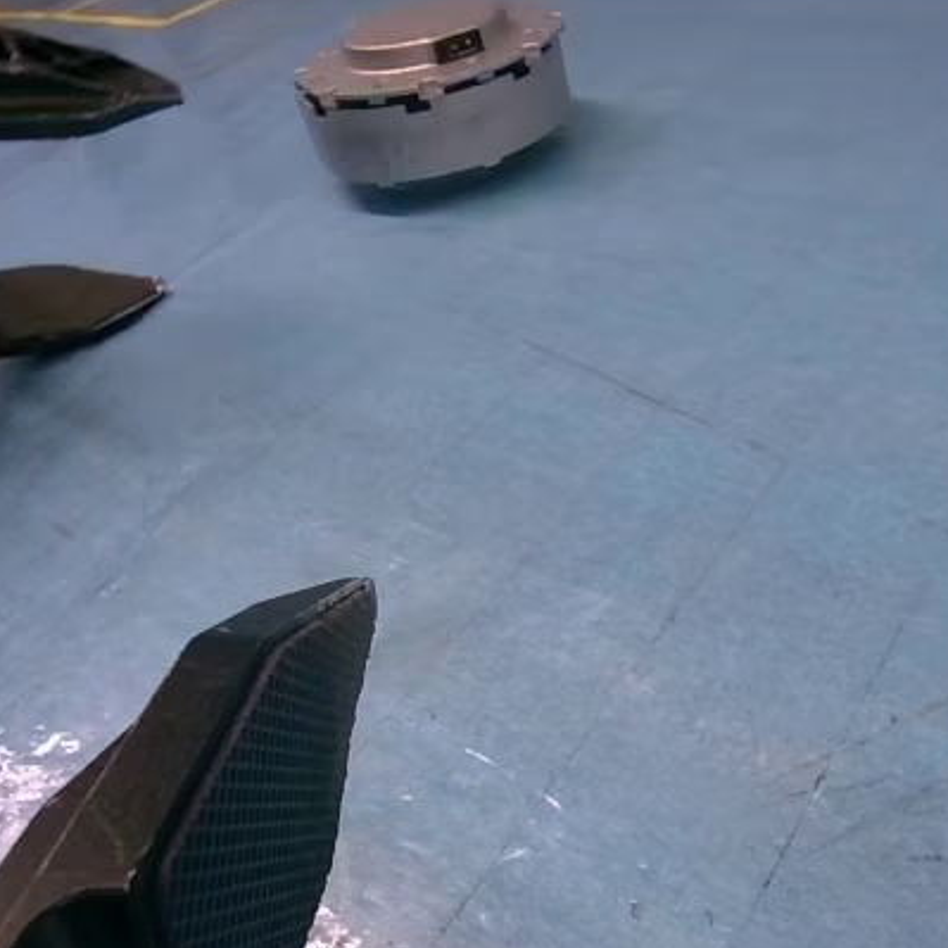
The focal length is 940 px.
Q1. I'm wondering whether the housing at (433, 98) is less wide than 20 cm.
A1. Yes.

Q2. What distance separates the housing at (433, 98) from the camera?
A2. 29.8 cm.

